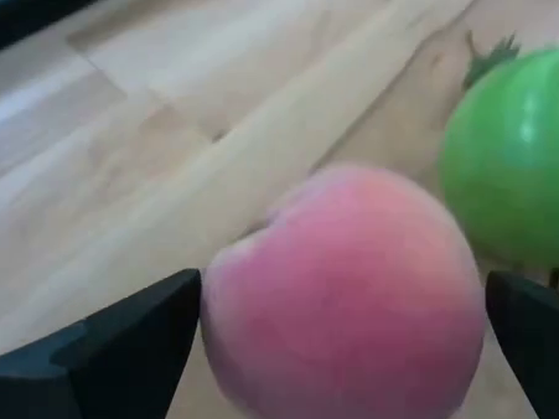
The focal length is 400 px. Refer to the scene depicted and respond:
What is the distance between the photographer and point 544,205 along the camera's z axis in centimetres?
11.7

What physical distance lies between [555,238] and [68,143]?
0.183 metres

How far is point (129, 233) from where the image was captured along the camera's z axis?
0.509 ft

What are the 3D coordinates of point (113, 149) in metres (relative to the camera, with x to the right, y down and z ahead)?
(-0.068, -0.025, 0.170)

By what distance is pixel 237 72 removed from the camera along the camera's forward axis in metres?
0.194

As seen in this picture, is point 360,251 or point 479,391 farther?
point 479,391

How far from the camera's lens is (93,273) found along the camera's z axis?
0.484 ft

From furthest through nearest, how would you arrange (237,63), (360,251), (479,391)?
(237,63), (479,391), (360,251)

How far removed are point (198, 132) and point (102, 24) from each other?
0.246 feet

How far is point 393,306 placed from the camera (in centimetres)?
8.4

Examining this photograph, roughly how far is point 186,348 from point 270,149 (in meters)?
0.102

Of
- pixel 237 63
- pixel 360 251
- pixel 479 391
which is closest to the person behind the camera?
pixel 360 251

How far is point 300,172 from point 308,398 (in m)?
0.107

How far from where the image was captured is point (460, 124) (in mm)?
142

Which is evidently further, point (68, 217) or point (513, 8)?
point (513, 8)

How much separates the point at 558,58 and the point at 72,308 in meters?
0.179

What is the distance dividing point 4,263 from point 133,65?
0.326 feet

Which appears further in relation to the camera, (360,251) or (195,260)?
(195,260)

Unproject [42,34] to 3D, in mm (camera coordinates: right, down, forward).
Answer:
(-106, -79, 190)

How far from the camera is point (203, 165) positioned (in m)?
0.171

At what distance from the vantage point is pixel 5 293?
0.142m

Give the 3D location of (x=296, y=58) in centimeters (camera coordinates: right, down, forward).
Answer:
(0.9, -7.6, 20.3)

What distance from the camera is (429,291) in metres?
0.086
